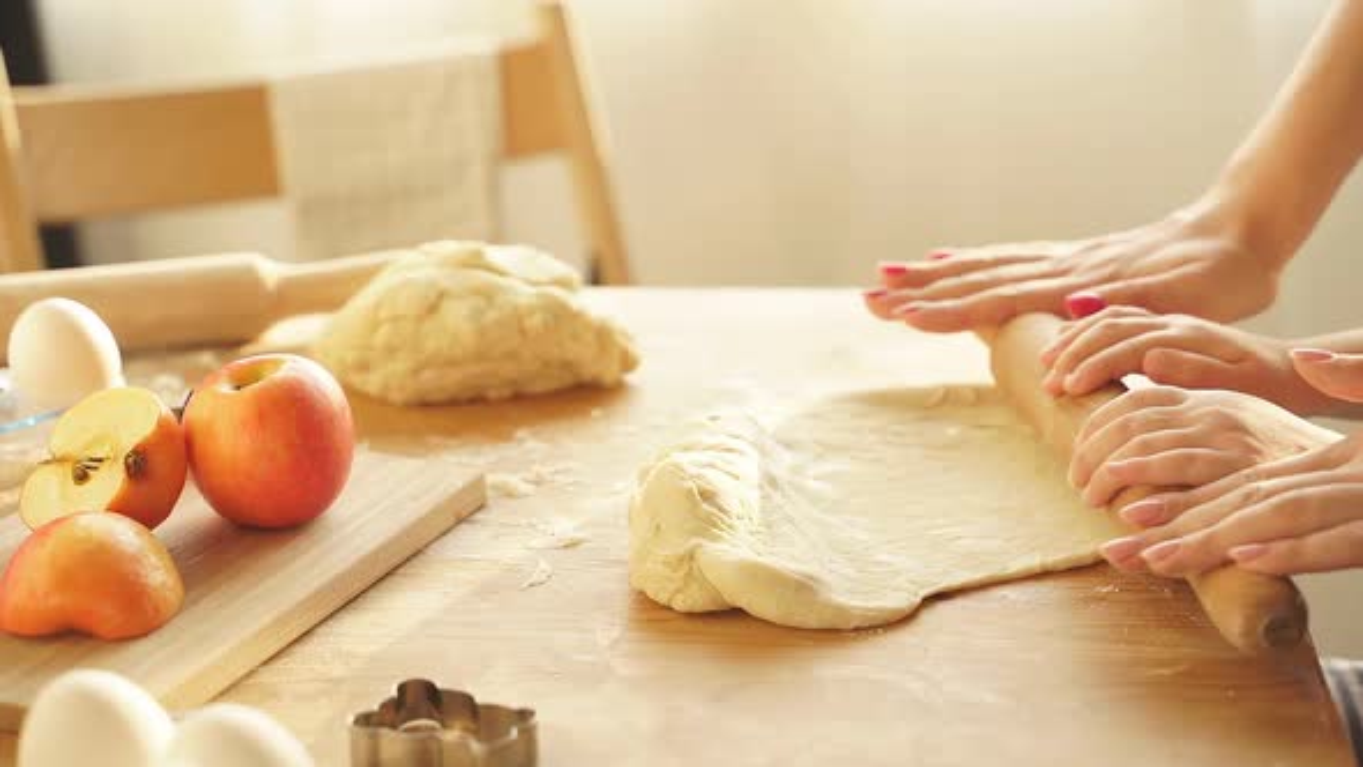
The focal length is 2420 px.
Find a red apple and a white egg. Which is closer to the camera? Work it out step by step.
Red apple: at (271, 440), depth ≈ 104.9 cm
White egg: at (61, 354), depth ≈ 118.5 cm
Comparison: 104.9 < 118.5
Answer: red apple
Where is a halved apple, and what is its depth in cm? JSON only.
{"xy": [109, 460], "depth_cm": 103.9}
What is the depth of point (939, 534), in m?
1.056
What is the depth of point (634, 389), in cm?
128.7
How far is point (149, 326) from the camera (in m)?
1.335
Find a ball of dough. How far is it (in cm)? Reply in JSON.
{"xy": [472, 329], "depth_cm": 126.0}
